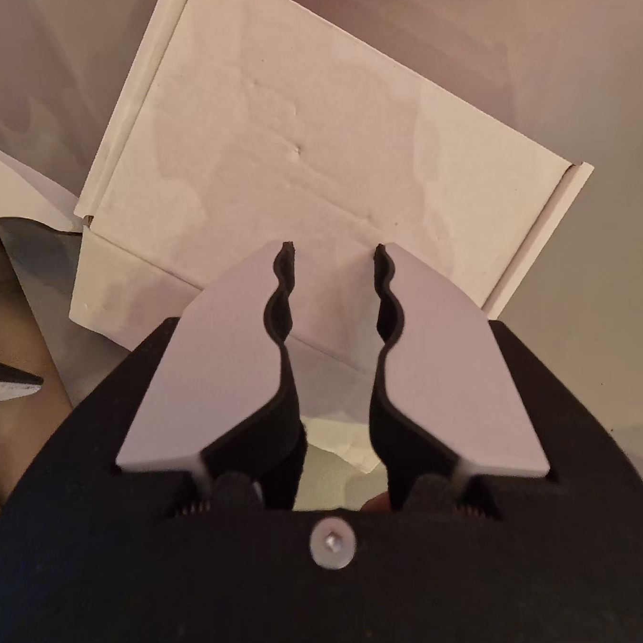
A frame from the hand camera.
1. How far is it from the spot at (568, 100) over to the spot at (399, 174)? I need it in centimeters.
~10.9 cm
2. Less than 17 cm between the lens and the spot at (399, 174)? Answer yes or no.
yes
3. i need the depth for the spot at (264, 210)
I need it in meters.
~0.139 m
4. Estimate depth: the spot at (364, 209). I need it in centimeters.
~13.8 cm
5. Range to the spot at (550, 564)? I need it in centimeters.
~5.1 cm
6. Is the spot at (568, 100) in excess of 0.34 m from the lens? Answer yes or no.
no
